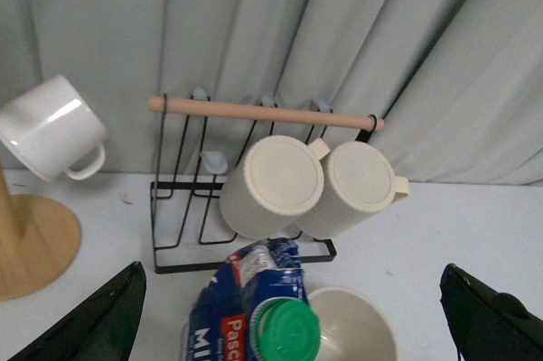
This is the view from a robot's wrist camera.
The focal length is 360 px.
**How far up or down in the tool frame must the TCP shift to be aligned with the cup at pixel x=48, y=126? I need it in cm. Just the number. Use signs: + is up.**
-2.7

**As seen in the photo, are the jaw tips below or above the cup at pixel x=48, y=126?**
below

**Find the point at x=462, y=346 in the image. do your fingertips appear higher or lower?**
higher

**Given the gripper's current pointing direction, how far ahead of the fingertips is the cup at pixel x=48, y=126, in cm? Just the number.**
19.0

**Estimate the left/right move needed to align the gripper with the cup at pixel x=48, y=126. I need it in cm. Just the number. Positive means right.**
-16.9

